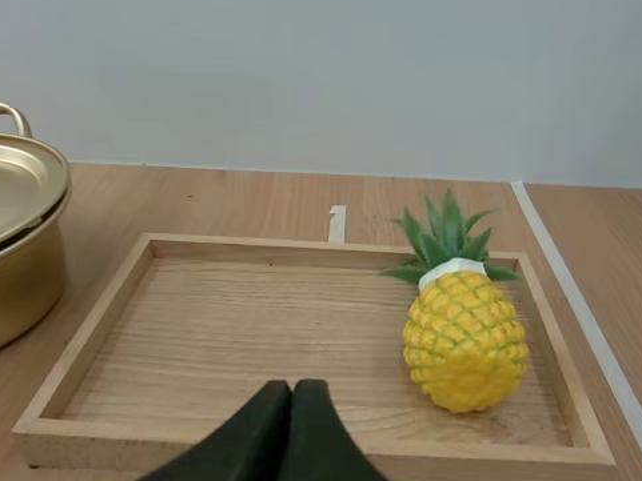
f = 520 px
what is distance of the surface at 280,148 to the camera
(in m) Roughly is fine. The depth is 0.48 m.
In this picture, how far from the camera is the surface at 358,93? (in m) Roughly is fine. Approximately 0.45 m.
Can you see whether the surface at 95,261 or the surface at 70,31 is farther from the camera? The surface at 70,31 sits farther back.
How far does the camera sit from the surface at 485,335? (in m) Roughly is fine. The depth is 0.23 m.
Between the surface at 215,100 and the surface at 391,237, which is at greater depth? The surface at 215,100 lies farther out.
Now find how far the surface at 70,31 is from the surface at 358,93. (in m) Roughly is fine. Roughly 0.24 m in a straight line.
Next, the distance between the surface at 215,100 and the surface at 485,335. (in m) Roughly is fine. approx 0.33 m
